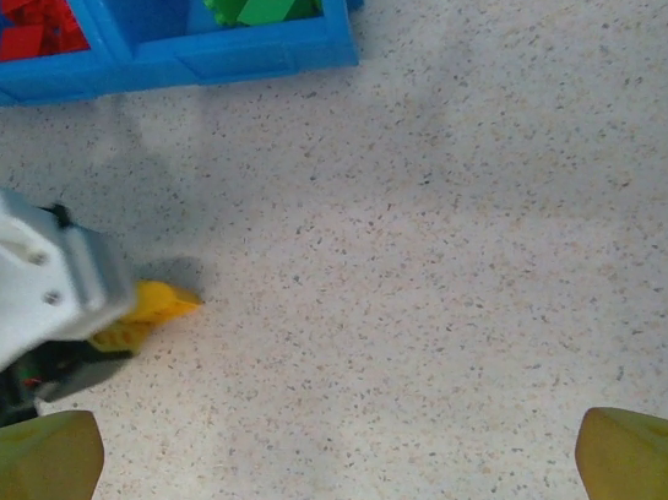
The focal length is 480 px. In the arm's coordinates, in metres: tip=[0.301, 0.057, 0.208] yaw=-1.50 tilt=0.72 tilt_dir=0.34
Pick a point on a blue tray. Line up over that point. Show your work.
Blue tray: pixel (136, 9)
Going straight down, the gripper lands at: (412, 390)
Gap right in the picture: about -0.160 m
Gap up in the picture: about 0.238 m
Picture right, in the arm's axes = (cos(yaw), sin(yaw)) = (cos(-1.50), sin(-1.50)) = (0.071, -0.997)
Picture up, in the arm's axes = (-sin(yaw), cos(yaw)) = (0.997, 0.071)
Move = gap right * picture right + gap up * picture up = -0.160 * (0.071, -0.997) + 0.238 * (0.997, 0.071) = (0.226, 0.176) m
Goal = tip + move = (0.301, 0.057) + (0.226, 0.176) = (0.527, 0.233) m
Length of the move = sqrt(0.226^2 + 0.176^2) = 0.286 m
Lined up before the move (within 0.02 m)? 0.286 >= 0.02, so no
